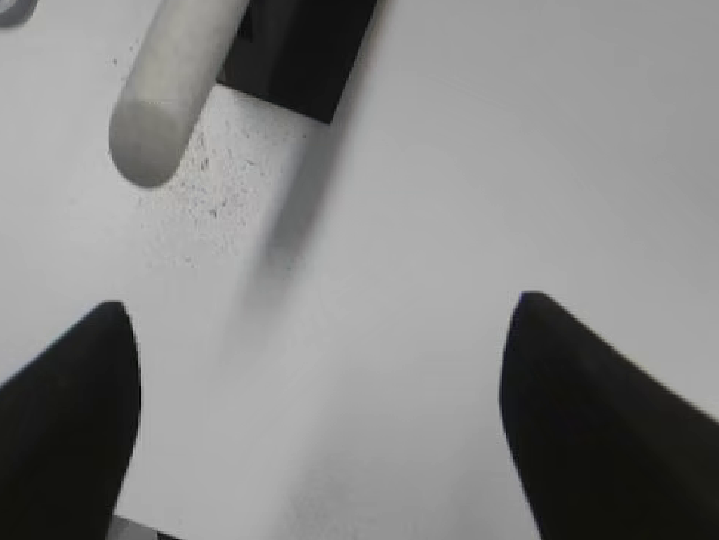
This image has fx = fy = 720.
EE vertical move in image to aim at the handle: up
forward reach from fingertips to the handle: 76 mm
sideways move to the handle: left 30 mm
